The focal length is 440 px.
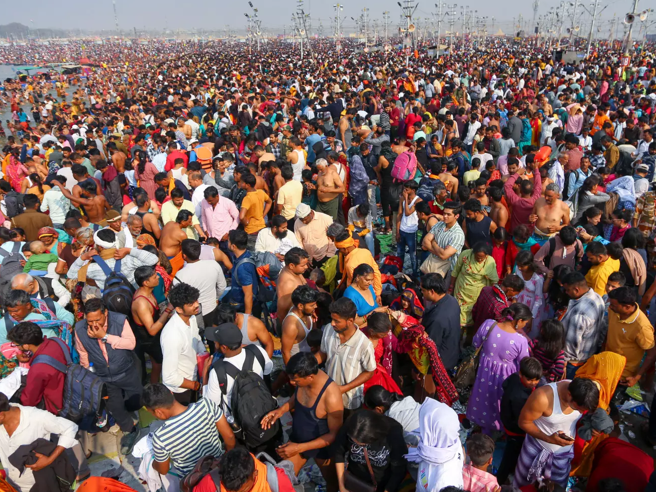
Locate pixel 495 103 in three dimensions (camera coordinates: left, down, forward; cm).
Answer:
(-507, -433, 1298)

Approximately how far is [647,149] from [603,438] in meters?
6.83

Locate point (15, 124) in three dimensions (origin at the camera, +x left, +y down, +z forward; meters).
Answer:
(13.10, -5.14, 18.89)

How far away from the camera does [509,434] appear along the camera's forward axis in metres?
3.24

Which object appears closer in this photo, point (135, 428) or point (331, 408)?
point (331, 408)

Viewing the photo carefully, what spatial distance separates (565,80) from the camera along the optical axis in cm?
1583

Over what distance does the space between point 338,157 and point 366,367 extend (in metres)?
4.40

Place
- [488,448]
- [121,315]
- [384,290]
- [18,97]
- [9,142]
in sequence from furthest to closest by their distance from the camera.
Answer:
[18,97], [9,142], [384,290], [121,315], [488,448]

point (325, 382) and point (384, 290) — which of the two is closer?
point (325, 382)

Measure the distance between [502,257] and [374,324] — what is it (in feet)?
8.21

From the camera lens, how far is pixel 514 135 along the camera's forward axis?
32.0 feet

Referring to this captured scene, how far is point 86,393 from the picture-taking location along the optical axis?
3.51 metres

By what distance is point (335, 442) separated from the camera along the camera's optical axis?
2.86m

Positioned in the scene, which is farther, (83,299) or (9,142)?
(9,142)

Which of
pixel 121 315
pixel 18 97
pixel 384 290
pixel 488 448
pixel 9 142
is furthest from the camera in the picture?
pixel 18 97

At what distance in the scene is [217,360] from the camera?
3214 millimetres

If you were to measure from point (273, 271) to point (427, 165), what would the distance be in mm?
4319

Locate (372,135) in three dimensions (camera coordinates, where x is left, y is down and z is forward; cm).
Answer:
(-97, -235, 925)

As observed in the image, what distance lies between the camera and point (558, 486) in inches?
108

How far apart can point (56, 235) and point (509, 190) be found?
546 cm

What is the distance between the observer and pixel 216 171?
748 cm

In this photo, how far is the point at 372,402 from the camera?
3017 mm

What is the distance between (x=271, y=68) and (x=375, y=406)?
31549mm
